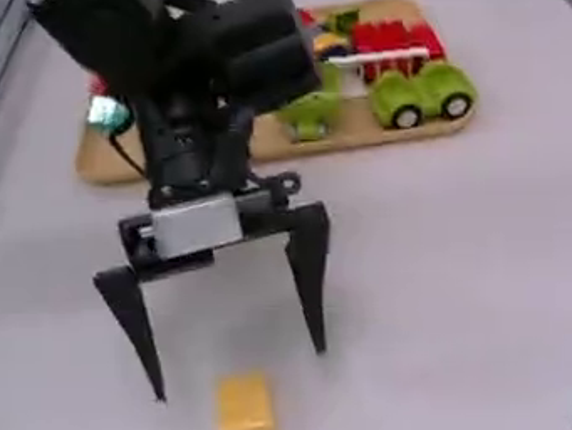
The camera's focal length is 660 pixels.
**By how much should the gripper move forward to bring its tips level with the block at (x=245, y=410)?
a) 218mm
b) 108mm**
a)

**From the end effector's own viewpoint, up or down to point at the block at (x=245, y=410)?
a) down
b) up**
a)

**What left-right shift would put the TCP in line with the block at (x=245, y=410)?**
left by 17mm

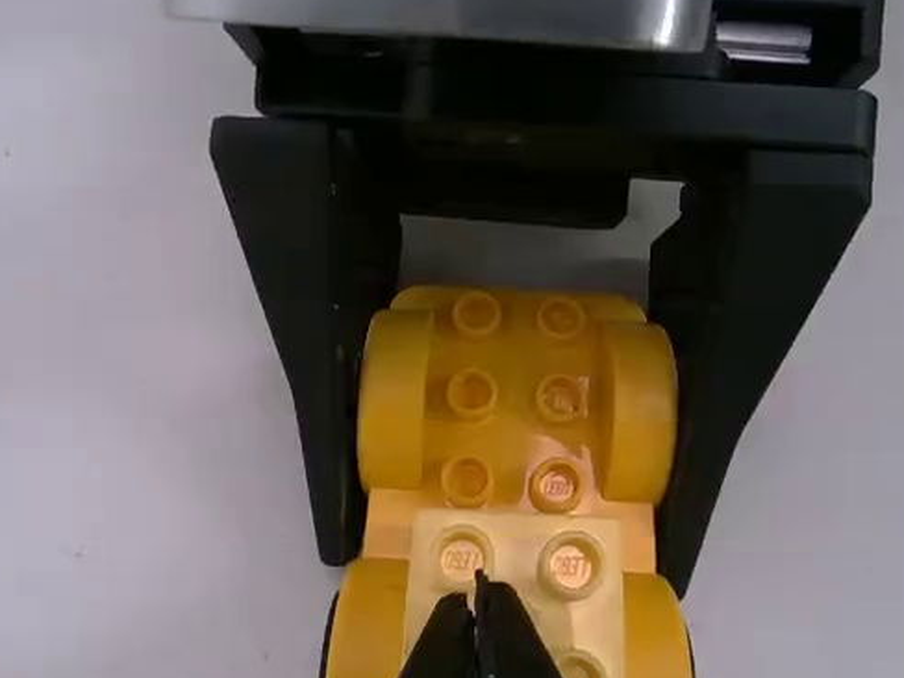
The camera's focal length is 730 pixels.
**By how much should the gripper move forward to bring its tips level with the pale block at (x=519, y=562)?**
16mm

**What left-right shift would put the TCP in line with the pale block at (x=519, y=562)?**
right by 7mm

